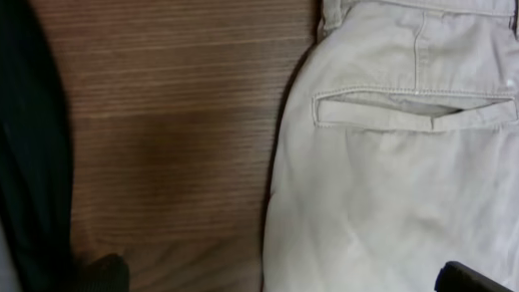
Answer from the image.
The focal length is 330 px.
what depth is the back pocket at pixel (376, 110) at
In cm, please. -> 23 centimetres
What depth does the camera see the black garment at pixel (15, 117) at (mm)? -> 187 millimetres
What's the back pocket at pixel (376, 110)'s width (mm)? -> 26 millimetres
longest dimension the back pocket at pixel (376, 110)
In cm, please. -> 15 centimetres
